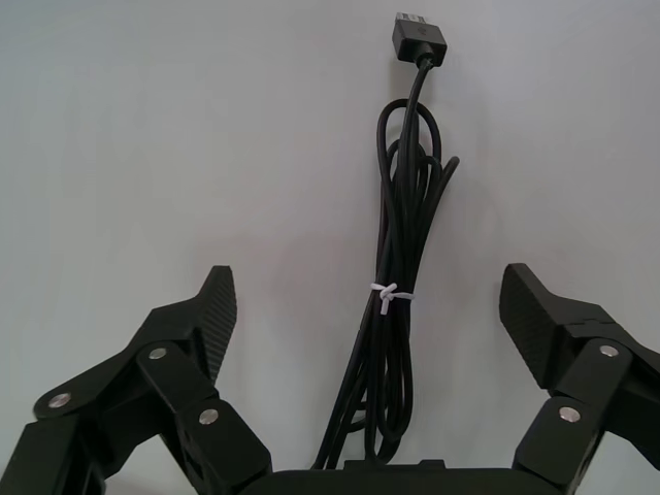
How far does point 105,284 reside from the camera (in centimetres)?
19.4

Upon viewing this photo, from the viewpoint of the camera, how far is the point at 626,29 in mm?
162

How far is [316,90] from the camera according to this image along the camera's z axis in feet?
0.589

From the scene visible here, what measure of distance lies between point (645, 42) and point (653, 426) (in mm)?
137

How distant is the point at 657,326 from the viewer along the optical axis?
0.523ft

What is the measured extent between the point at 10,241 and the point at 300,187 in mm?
137

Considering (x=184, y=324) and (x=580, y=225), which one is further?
(x=580, y=225)

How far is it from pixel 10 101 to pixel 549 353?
24.0 cm

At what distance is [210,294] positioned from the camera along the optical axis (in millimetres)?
136

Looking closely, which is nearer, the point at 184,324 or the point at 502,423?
the point at 184,324

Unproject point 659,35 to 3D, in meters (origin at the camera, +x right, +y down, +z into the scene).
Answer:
(0.119, -0.077, 0.160)

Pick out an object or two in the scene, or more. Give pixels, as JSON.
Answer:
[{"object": "mouse cord", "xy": [402, 236]}]

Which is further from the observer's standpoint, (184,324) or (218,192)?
(218,192)

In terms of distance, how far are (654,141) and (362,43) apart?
115 mm

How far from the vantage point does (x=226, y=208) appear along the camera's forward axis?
7.28 inches

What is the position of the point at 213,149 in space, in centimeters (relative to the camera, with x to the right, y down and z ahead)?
(-4.8, -4.1, 18.6)

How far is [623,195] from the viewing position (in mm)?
162

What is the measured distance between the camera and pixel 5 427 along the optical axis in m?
0.201
